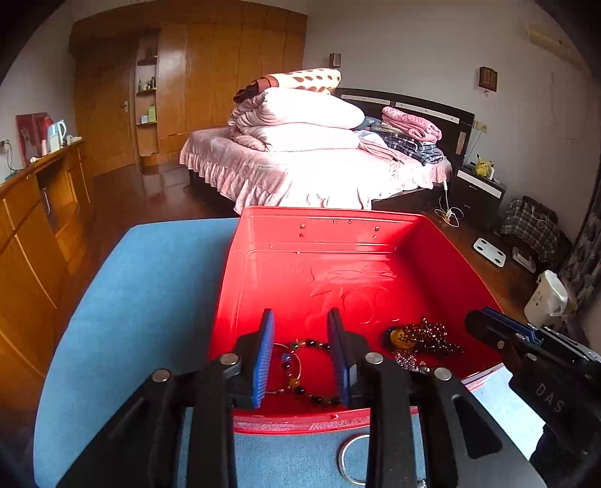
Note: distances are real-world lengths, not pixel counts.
Give me the direct distance from pixel 242,198 to pixel 252,445. Use a full sentence.
Answer: The 3D distance between pixel 242,198 and pixel 252,445 comes to 1019 mm.
How far does pixel 332,59 lie from the point of view of this shot? Use a full sentence.
Answer: The distance from the camera to pixel 332,59 is 2395 mm.
Distance to pixel 242,198 exceeds distance to pixel 247,445 by how much? Use a full sentence.
Answer: Behind pixel 247,445, at a greater camera distance, sits pixel 242,198, by 904 mm.
Which is farther from the spot the photo was taken from, pixel 252,445 or pixel 340,250? Use a full sentence.
Answer: Ranking pixel 252,445 and pixel 340,250 by depth, the farther comes out as pixel 340,250.
Tell me the distance from the camera to pixel 395,262. Use a full sentence.
Answer: The z-distance from the camera to pixel 395,262 is 316 mm.
From this vantage point, how far off is pixel 298,208? Use a full sentence.
Answer: Looking through the camera, pixel 298,208 is about 276 mm away.
Estimate the distance that separates pixel 332,59 and pixel 340,250. Use a full sentence.
Answer: distance from pixel 332,59 to pixel 340,250 is roughly 3515 mm
